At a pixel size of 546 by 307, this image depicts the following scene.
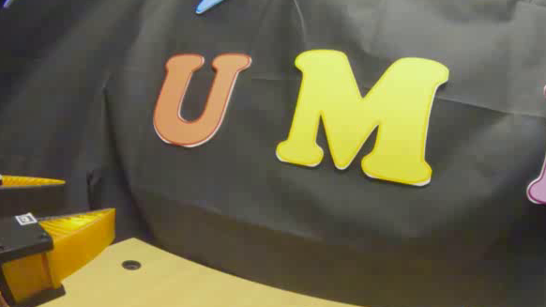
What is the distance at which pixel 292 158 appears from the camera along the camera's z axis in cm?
63.3

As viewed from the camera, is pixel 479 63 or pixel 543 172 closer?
pixel 543 172

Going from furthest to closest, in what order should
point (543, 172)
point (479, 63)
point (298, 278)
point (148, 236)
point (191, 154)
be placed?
point (148, 236), point (191, 154), point (298, 278), point (479, 63), point (543, 172)

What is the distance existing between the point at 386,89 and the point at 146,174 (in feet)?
2.16

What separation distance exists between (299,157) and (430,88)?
310 millimetres

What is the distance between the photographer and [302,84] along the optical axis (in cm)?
64.2

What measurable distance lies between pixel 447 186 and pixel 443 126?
135 millimetres

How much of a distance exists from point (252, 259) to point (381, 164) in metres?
0.38

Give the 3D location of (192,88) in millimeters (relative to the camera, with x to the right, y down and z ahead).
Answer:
(-223, -191, 767)

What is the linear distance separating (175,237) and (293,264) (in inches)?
14.44

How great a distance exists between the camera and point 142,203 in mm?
827

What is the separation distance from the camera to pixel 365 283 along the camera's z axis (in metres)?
0.55

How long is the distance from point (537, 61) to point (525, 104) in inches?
5.08

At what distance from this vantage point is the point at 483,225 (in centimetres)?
44.4

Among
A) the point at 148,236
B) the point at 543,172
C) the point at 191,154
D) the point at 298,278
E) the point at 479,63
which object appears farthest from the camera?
the point at 148,236

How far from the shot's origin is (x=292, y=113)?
2.111ft

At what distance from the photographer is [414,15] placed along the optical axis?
1.809 feet

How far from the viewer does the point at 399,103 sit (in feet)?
1.79

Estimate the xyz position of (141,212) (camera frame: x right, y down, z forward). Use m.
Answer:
(-0.421, 0.181, 0.851)

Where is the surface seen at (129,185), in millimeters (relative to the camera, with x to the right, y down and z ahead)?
(-443, 88, 832)

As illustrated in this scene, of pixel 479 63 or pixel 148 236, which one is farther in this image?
pixel 148 236

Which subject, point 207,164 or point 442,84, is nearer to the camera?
point 442,84

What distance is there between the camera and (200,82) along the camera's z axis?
0.76 metres
